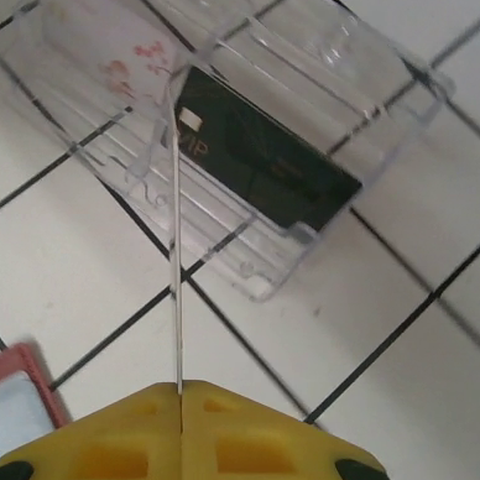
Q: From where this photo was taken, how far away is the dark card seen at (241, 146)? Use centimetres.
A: Approximately 23.5 centimetres.
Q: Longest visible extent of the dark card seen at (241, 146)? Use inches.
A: About 3.7 inches, I think.
